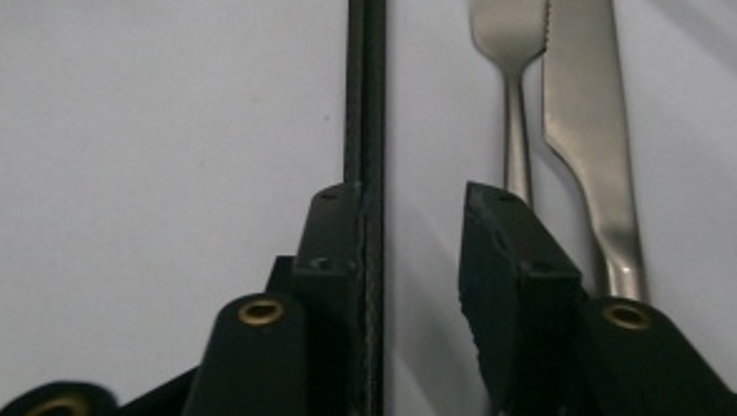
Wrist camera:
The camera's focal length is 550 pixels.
Could you estimate how far the knife @ (585,48) is from the camera?
(A) 46 mm
(B) 149 mm
(C) 25 mm
(D) 82 mm
(B) 149 mm
Okay, pixel (622,251) versus pixel (683,68): which one's closer to the camera?
(A) pixel (622,251)
(B) pixel (683,68)
(A) pixel (622,251)
Can you measure the knife @ (585,48) to pixel (683,68), in millimetres?
27 mm
how much further back is pixel (96,58) compared to pixel (419,322)
(A) 64 mm
(B) 38 mm
(C) 23 mm
(D) 14 mm
(B) 38 mm
Q: distance between pixel (602,367) and pixel (622,251)?
(A) 134 mm
(B) 70 mm
(B) 70 mm
